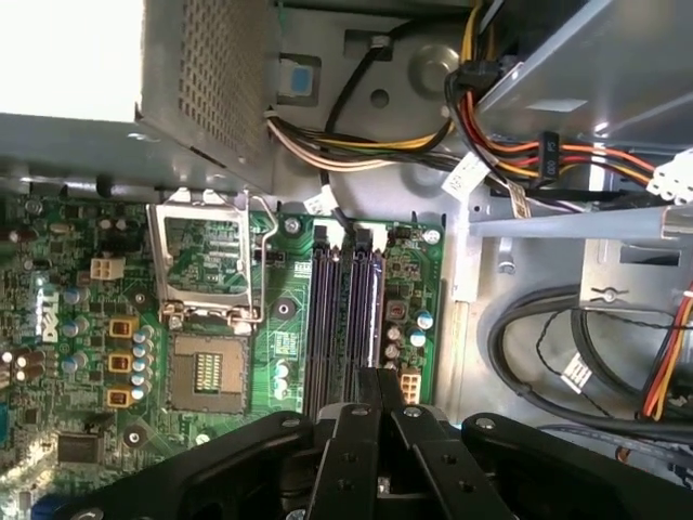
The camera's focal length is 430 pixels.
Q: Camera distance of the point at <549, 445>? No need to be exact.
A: 10 cm.
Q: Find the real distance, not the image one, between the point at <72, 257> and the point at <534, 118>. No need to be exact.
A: 23 cm.
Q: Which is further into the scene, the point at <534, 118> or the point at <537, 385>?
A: The point at <537, 385>.
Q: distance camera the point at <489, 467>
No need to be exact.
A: 10 cm.
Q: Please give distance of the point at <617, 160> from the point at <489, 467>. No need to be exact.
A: 17 cm.
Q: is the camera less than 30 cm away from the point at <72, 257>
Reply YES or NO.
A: YES.
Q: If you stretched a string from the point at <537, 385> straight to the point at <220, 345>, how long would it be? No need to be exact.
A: 18 cm.
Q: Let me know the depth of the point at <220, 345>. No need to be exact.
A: 22 cm.
